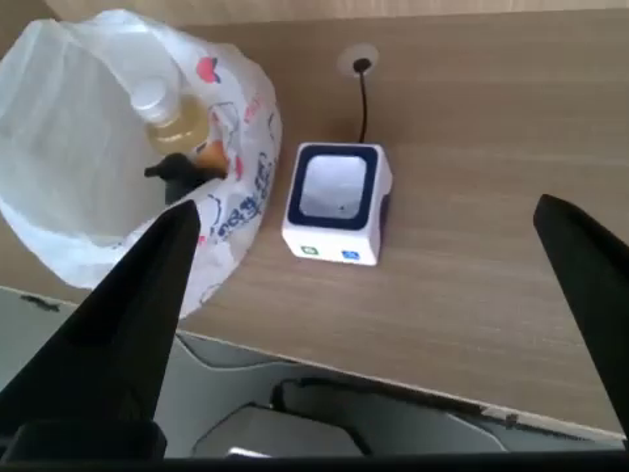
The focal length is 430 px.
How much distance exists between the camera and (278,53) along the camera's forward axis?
62.4cm

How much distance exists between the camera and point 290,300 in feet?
1.493

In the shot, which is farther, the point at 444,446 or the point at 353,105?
the point at 444,446

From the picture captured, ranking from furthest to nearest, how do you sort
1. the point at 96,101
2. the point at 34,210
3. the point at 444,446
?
1. the point at 444,446
2. the point at 96,101
3. the point at 34,210

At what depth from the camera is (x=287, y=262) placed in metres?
0.475

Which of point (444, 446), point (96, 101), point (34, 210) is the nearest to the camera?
point (34, 210)

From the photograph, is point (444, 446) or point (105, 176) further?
point (444, 446)

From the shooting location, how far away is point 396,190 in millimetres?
473

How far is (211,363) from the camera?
120.4cm

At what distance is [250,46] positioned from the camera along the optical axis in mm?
647

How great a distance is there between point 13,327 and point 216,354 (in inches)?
32.38

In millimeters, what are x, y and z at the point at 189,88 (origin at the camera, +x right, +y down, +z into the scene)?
(-122, -144, 424)

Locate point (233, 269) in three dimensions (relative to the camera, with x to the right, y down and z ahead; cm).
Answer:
(-8.9, 3.7, 47.9)

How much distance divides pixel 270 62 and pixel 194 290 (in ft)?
1.155

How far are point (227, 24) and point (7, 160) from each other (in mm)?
412

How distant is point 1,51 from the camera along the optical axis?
68.6 centimetres

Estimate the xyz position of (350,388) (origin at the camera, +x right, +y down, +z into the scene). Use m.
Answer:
(0.090, 0.380, 1.067)

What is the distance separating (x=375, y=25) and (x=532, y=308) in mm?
430

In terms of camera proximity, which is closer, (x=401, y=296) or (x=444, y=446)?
(x=401, y=296)

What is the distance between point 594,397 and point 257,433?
0.740 metres

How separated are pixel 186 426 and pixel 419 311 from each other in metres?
0.960

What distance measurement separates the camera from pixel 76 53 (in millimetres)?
491

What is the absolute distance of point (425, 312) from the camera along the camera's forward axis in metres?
0.409
